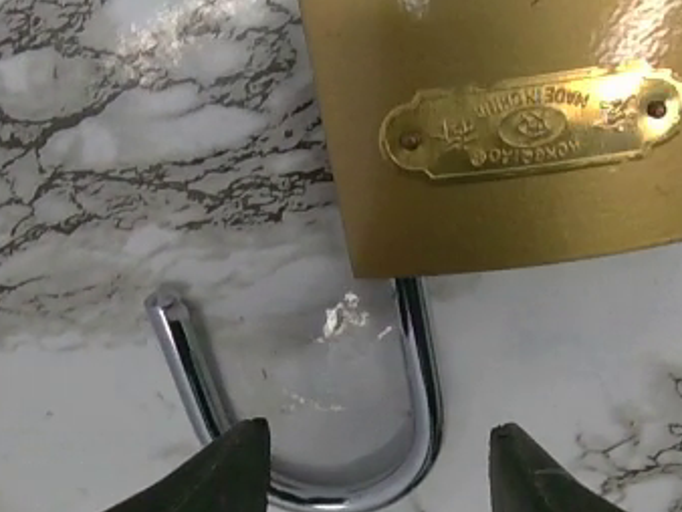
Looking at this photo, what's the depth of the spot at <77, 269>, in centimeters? Approximately 16.4 cm.
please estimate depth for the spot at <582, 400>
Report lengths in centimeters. Approximately 16.5 cm.
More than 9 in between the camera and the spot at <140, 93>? No.
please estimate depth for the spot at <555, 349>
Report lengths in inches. Approximately 6.4 in.
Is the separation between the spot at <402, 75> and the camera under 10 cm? No.
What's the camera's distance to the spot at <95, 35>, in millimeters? Approximately 146 mm.
